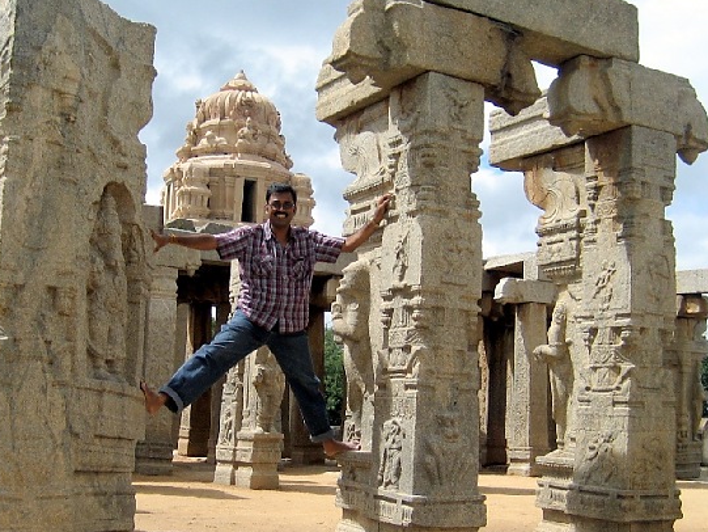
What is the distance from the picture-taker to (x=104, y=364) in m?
5.77

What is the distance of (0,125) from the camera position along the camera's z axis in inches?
213

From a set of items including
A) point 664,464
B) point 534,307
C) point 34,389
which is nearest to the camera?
point 34,389

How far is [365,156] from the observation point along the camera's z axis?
7450mm

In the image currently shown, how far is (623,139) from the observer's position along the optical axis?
7.92m

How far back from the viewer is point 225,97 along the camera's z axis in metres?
24.9

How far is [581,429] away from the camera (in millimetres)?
7983

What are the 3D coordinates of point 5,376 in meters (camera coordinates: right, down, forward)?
(-1.88, 0.60, 5.15)

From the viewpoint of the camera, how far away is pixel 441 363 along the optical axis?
6470 mm

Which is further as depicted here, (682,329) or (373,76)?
(682,329)

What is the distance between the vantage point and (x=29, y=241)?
5.30 meters

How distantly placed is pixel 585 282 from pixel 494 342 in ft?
46.5

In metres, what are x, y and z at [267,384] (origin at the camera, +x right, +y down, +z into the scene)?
(-1.34, 1.84, 14.94)

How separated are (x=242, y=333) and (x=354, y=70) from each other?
194 centimetres

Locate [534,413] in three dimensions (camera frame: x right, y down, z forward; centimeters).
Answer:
(359, 293, 1915)

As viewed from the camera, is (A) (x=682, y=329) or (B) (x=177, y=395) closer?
(B) (x=177, y=395)

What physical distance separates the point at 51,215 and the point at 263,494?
9.20 meters

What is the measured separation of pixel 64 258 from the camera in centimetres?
538

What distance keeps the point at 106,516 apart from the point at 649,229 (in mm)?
4788

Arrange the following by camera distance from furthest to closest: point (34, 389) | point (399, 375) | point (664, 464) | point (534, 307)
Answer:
point (534, 307) → point (664, 464) → point (399, 375) → point (34, 389)

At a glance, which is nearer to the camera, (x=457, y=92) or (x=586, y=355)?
(x=457, y=92)

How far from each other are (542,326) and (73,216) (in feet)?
48.2

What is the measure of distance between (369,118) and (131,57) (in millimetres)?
1988
